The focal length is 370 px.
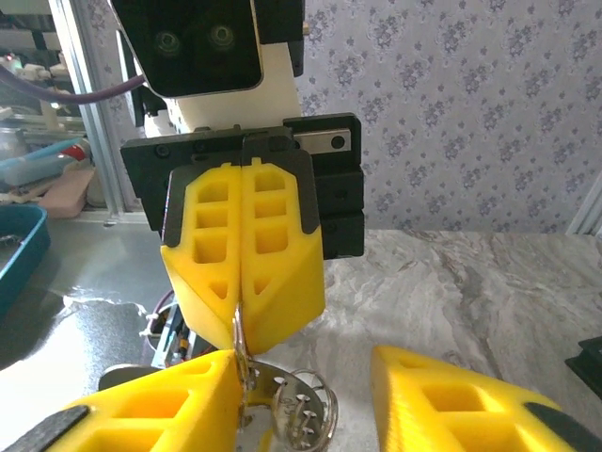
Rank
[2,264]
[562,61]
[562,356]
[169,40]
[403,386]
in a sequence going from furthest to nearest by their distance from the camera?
[562,61] > [2,264] > [562,356] > [169,40] > [403,386]

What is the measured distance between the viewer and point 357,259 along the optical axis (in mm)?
669

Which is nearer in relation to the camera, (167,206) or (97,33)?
(167,206)

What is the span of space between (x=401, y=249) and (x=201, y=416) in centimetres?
67.3

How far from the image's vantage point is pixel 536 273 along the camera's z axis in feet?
2.184

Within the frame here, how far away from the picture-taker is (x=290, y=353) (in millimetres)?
495

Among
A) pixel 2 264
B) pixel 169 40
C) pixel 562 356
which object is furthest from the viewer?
pixel 2 264

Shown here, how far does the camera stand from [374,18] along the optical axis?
23.26 inches

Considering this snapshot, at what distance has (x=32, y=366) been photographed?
1.487ft

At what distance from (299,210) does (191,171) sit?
4.5 cm

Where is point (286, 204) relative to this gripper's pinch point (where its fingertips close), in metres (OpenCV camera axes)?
(-0.006, -0.043, 0.028)

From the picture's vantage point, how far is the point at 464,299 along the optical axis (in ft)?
1.964

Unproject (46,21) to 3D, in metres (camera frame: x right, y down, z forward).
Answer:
(-0.456, -0.366, 0.649)

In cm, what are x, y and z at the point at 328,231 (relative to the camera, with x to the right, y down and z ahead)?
(1.2, 0.2, 17.4)

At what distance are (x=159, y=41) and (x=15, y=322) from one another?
21.98 inches

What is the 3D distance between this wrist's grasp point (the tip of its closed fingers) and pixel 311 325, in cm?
45.7

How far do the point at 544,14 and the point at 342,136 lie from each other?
2.155 feet

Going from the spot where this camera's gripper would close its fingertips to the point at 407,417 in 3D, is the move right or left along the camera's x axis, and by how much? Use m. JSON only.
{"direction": "right", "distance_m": 0.017}

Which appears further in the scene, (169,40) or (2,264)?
(2,264)

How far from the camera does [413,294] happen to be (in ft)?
1.975

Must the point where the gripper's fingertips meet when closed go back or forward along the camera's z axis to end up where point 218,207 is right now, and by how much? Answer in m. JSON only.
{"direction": "forward", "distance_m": 0.029}

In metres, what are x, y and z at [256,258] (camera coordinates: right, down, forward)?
(-0.014, 0.010, 0.110)

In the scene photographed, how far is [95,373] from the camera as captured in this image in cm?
45.1

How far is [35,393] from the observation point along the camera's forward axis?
1.401ft

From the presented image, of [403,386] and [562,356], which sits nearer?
[403,386]

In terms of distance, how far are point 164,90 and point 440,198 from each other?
74.4cm

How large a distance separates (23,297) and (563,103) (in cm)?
98.0
